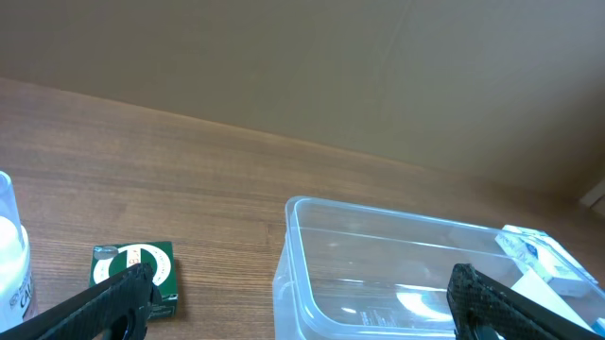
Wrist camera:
Turn this photo upside down. Is the white bottle at [17, 297] then to the left or right of the gripper? -> right
If the white bottle at [17, 297] were slid sideways to the farther side edge of the photo, which edge would it reach, left or right? -> right
